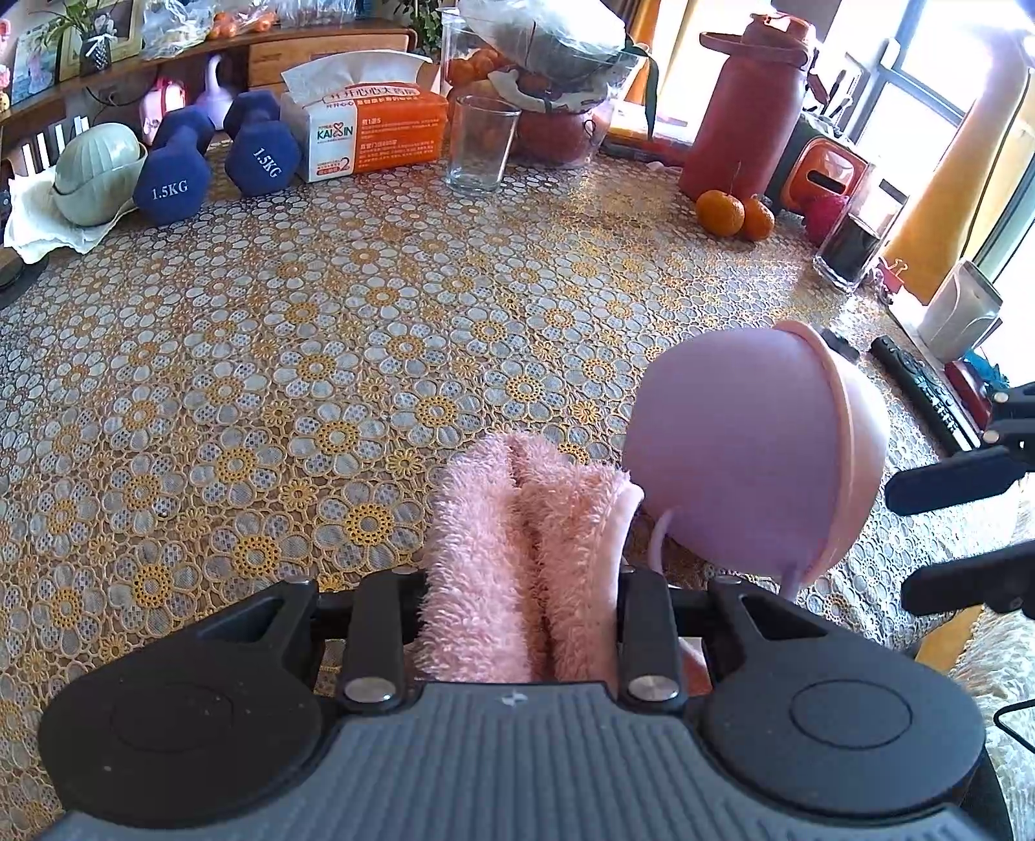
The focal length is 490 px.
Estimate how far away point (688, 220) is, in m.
0.45
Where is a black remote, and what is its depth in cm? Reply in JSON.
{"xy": [926, 395], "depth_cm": 34.4}
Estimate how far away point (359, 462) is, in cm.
20.6
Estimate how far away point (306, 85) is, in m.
0.30
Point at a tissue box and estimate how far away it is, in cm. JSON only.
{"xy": [369, 130], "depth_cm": 33.4}
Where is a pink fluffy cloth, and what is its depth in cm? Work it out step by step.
Pixel: (505, 550)
Endpoints: (424, 548), (617, 577)
Size in pixels = √((617 − 424)² + (577 − 548)²) = 195 px
Real size ≈ 4.3 cm
Depth = focal length × real size ÷ size in pixels = 490 × 4.3 ÷ 195 = 10.8 cm
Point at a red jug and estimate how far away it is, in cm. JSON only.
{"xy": [744, 110], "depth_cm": 39.0}
